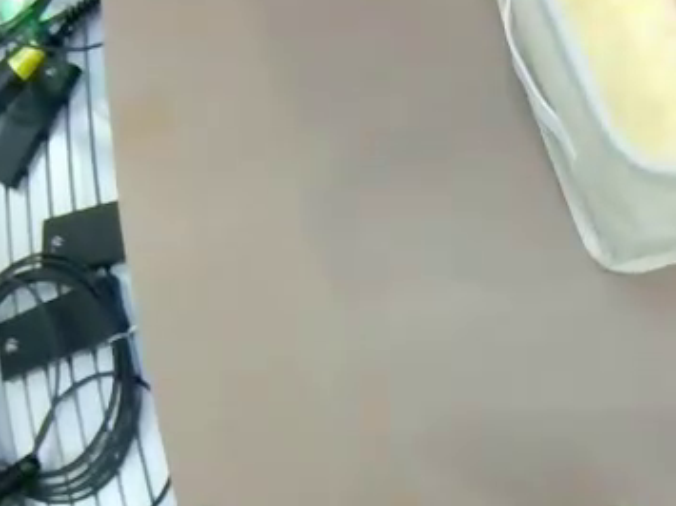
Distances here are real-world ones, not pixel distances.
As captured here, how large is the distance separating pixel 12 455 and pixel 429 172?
488mm

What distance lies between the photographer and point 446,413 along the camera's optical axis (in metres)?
0.378

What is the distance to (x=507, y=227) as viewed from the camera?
39.9 centimetres

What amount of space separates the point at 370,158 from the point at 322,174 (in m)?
0.032

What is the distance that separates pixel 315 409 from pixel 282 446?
2.9 cm

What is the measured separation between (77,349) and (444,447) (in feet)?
1.260

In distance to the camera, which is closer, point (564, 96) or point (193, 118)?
point (564, 96)

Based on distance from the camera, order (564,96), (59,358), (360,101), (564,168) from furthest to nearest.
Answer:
(59,358) → (360,101) → (564,168) → (564,96)

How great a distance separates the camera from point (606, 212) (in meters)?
0.319

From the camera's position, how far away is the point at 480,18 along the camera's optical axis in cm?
44.4

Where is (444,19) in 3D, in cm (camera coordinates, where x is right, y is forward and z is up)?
(6.9, 45.1, 16.0)

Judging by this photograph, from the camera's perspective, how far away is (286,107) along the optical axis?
0.462 m

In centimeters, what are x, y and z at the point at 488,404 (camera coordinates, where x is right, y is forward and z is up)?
(8.4, 37.4, -8.5)

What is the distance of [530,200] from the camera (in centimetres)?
40.0

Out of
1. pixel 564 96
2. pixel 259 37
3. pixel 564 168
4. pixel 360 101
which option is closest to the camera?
pixel 564 96

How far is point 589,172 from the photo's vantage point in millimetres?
314

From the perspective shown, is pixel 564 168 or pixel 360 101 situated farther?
pixel 360 101

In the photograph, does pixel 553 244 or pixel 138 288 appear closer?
pixel 553 244

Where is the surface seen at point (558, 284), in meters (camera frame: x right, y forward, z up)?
(0.126, 0.382, -0.017)

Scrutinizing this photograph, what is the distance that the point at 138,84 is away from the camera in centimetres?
50.5

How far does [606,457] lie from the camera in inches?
13.69

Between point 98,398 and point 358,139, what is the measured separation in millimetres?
348

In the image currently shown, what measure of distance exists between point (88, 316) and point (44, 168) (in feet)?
0.630
